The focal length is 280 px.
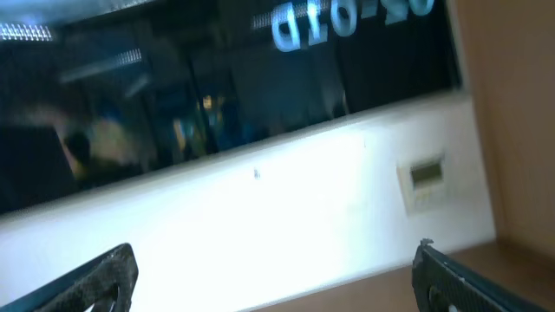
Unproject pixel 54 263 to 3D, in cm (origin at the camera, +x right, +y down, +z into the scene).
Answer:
(-54.8, 26.8, 69.2)

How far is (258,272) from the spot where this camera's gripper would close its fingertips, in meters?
0.678

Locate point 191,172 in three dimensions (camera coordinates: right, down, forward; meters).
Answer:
(-0.201, 0.041, 0.676)

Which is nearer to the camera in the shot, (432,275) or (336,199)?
(432,275)

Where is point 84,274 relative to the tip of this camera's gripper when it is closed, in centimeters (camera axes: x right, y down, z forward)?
(-4.8, -0.4, -2.4)

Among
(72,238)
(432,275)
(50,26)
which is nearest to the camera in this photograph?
(432,275)

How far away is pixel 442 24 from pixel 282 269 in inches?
28.14

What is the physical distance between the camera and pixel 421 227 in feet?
2.361

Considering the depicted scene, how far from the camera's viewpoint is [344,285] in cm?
67.4

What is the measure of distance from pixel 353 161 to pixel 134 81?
553 mm

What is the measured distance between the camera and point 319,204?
705 mm

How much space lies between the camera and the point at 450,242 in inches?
28.48

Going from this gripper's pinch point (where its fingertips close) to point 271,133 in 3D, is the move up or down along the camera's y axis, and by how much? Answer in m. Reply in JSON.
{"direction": "up", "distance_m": 0.086}

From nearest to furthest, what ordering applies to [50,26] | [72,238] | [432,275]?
[432,275] < [50,26] < [72,238]

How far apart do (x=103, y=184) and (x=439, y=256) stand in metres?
0.751

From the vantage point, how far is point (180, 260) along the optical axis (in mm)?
706

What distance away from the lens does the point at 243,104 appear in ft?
2.190

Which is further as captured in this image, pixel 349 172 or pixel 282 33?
pixel 349 172

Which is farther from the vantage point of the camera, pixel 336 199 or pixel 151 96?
pixel 336 199

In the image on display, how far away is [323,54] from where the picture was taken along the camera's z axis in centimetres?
66.2

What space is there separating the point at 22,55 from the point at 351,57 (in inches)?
29.57

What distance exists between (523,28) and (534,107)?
15.2cm

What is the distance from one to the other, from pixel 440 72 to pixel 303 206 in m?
0.470

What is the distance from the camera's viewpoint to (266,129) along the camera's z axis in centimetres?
67.6

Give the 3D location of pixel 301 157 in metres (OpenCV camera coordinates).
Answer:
(0.064, 0.005, 0.689)

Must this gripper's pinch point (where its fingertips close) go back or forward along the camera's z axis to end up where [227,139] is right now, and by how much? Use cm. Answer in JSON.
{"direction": "forward", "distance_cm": 58.0}

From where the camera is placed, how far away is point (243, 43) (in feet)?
2.133
